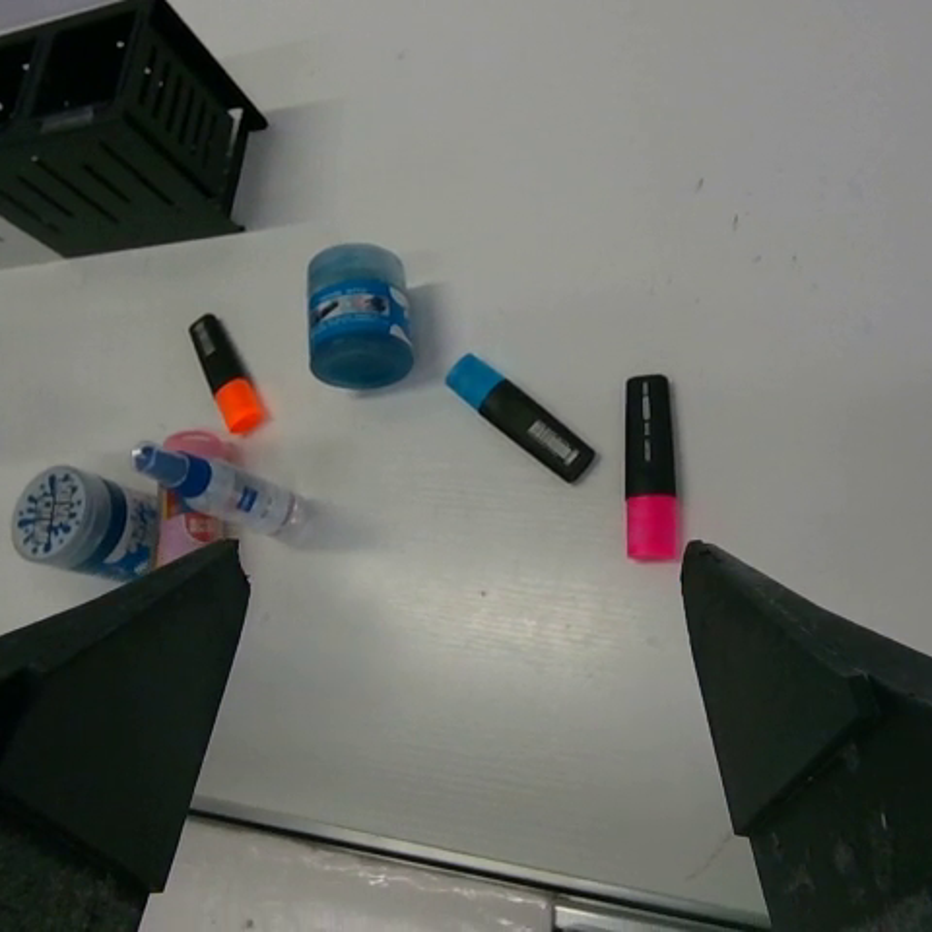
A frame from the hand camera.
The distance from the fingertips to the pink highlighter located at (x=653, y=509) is eleven inches.
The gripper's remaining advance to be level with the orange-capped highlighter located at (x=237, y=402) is eleven inches.
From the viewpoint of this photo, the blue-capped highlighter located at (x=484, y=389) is eighteen inches away.
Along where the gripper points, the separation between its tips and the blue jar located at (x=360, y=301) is eleven inches.
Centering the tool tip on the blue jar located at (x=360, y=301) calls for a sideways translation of three inches left.
